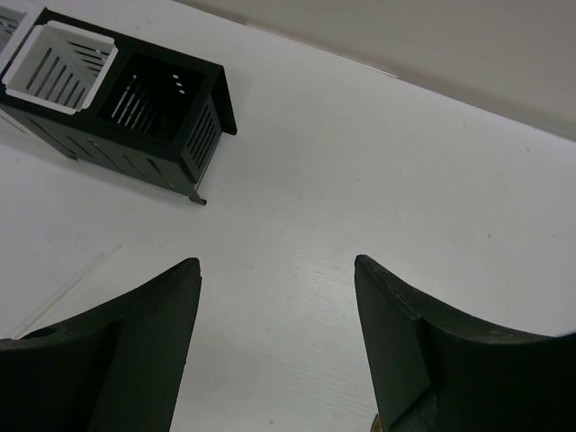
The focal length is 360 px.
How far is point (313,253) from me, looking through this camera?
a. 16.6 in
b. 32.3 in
a
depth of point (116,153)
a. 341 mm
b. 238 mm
a
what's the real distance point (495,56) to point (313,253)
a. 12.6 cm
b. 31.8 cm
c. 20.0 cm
b
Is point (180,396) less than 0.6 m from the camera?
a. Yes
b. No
a
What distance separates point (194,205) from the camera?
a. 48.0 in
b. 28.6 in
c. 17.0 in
c
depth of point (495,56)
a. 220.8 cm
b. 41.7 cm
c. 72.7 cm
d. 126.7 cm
b
